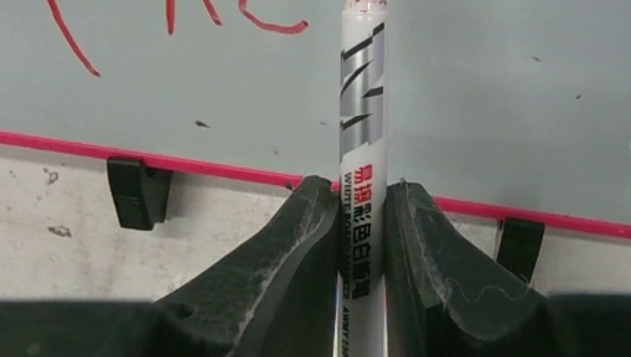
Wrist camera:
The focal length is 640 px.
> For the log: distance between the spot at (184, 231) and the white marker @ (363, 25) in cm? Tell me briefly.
Just about 16.5 cm.
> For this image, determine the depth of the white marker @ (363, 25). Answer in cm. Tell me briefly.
Maybe 12.3 cm.
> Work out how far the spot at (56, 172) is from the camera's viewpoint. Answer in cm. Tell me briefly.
About 28.3 cm from the camera.
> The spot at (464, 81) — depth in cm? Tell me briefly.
Roughly 17.5 cm.
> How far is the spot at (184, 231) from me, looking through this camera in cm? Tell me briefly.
26.7 cm or so.
